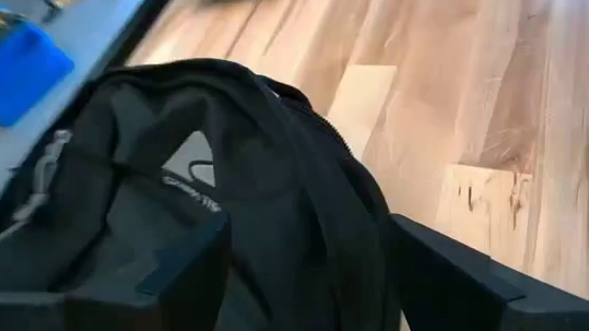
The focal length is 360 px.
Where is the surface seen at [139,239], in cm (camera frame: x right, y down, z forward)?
(-11.7, 5.6, 25.9)

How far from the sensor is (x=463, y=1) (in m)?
0.285

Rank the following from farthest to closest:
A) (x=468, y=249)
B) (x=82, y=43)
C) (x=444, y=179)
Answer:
(x=82, y=43) > (x=444, y=179) > (x=468, y=249)

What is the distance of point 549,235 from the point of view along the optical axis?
0.184m

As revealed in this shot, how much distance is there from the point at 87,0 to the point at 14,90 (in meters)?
0.999

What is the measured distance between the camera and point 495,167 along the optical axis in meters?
0.210

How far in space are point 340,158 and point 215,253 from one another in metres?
0.143

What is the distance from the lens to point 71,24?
7.859 feet

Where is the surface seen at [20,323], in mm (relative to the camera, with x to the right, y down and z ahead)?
(-27, 16, 34)

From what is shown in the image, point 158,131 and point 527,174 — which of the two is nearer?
point 527,174

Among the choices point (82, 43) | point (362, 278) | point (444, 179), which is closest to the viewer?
point (362, 278)

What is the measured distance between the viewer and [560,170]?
0.650ft

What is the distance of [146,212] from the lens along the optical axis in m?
0.267

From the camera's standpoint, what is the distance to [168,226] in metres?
0.254

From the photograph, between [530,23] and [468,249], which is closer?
[468,249]

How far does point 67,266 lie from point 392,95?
27.9 cm

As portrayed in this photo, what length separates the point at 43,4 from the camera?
2.667 meters

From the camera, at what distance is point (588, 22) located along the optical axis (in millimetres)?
239

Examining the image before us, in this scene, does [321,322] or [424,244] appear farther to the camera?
[321,322]

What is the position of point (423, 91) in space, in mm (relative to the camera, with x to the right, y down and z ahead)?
(90, -52, 254)

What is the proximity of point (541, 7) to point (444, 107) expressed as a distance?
0.107 m

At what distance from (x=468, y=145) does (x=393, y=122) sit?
0.049 m

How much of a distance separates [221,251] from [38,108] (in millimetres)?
2382
